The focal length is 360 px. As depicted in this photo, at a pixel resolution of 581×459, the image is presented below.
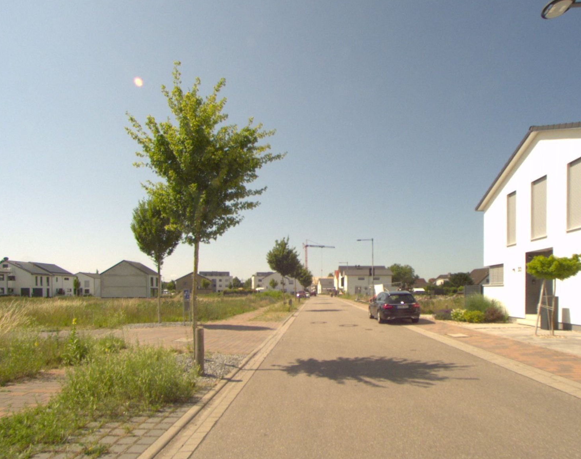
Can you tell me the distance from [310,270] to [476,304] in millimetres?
49802

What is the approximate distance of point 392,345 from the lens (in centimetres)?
1016

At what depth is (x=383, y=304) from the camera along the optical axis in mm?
15292

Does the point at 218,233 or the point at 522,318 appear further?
the point at 522,318

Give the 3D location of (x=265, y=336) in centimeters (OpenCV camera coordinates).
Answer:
(-90, 398, 1293)

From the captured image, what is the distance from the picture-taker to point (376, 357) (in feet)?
27.6

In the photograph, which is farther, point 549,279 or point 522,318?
point 522,318

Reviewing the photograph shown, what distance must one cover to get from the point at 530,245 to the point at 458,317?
4.11 m

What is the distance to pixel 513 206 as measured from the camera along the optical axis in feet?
50.9

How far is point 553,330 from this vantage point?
11.1 metres

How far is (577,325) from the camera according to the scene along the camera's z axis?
10.7 metres

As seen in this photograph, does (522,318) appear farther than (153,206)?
Yes

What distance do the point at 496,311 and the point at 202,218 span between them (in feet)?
42.5

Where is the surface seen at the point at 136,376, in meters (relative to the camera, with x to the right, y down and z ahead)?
(-2.13, 2.05, 4.89)

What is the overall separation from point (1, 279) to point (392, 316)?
304 feet

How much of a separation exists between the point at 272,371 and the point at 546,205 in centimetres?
1219

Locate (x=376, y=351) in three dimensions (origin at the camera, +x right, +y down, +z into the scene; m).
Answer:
(2.33, 3.26, 9.06)

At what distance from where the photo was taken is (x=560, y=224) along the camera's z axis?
12.1 m

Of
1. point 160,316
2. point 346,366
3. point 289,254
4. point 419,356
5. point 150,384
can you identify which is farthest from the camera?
point 289,254

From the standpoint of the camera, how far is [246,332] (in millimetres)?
14018

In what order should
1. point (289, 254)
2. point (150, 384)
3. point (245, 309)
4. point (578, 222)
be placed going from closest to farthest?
point (150, 384)
point (578, 222)
point (245, 309)
point (289, 254)

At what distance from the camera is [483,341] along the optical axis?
999 centimetres

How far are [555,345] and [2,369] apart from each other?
40.2 ft
